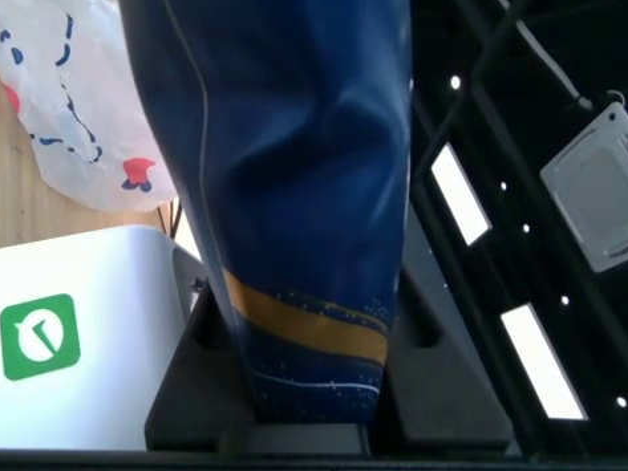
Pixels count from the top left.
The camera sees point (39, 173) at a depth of 174mm.
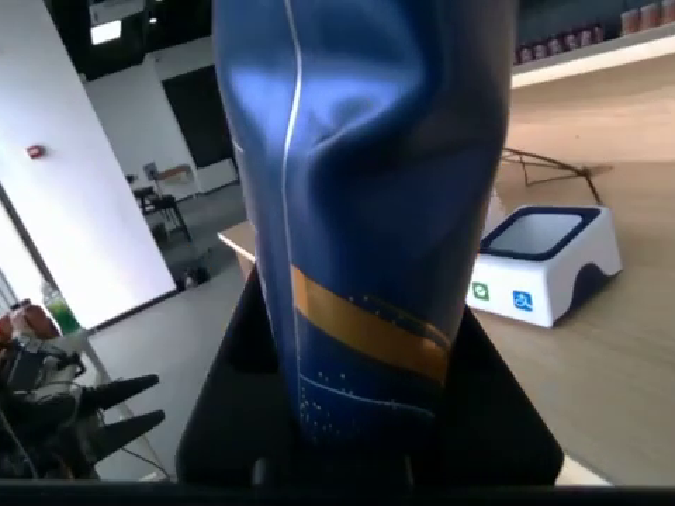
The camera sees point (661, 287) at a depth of 393mm.
